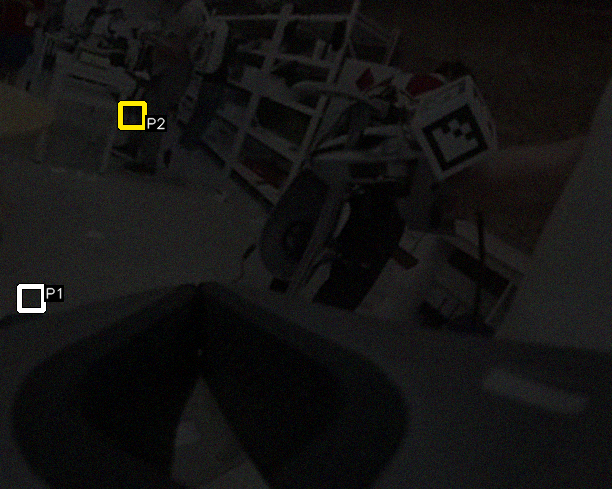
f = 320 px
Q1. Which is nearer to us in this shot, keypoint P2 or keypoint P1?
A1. Keypoint P1, by the look of it.

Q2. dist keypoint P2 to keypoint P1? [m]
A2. Roughly 3.33 m in a straight line.

